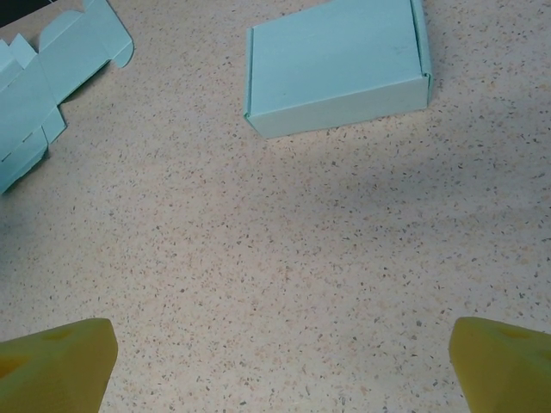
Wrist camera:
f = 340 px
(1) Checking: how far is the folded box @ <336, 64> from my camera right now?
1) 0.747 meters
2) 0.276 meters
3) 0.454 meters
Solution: 2) 0.276 meters
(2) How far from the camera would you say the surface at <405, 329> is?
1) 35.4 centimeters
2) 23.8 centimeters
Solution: 2) 23.8 centimeters
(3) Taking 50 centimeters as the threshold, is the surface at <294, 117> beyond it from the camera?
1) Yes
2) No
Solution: 2) No
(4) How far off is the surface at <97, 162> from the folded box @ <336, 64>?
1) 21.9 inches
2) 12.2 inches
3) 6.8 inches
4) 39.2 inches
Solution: 2) 12.2 inches
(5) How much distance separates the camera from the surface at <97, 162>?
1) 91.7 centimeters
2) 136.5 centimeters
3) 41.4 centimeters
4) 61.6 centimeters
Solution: 3) 41.4 centimeters
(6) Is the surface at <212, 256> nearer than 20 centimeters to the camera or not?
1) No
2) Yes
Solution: 1) No
